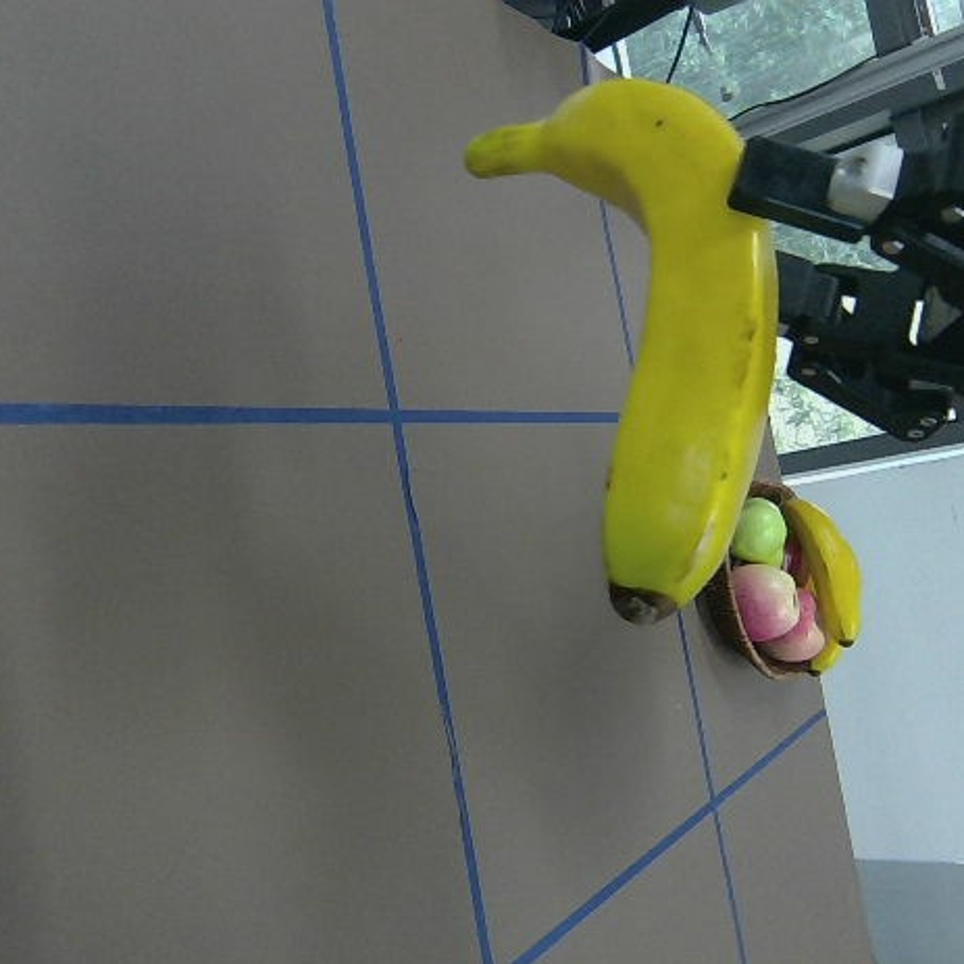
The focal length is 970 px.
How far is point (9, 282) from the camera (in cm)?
46.3
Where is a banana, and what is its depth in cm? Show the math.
Pixel: (827, 552)
Edge pixels: (807, 501), (855, 639)
Apparent span = √((855 - 807)² + (639 - 501)²) = 146 px
Actual span ≈ 16.2 cm
Distance from the camera = focal length · actual span / apparent span = 970 · 16.2 / 146 = 107.6 cm
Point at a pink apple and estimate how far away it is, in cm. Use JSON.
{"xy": [800, 644], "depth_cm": 105.8}
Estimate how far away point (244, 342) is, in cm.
57.6
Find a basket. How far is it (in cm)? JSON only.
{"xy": [725, 619], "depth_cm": 103.3}
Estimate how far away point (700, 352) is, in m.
0.308
